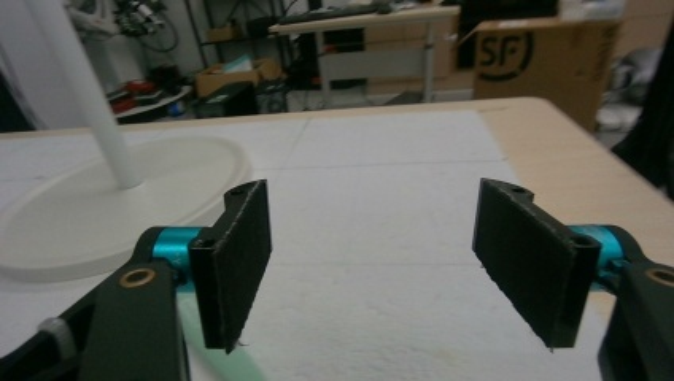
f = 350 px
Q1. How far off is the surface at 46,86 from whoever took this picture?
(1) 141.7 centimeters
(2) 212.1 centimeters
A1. 2

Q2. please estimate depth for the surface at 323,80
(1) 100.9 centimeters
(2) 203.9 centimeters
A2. 2

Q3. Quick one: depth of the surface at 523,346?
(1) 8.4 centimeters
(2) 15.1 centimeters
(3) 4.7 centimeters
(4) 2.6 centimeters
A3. 2

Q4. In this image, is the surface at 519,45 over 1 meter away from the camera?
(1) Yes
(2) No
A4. 1

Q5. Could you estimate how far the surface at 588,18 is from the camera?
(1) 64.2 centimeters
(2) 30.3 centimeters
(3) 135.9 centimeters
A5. 3

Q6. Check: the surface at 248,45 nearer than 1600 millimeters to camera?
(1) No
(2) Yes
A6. 1

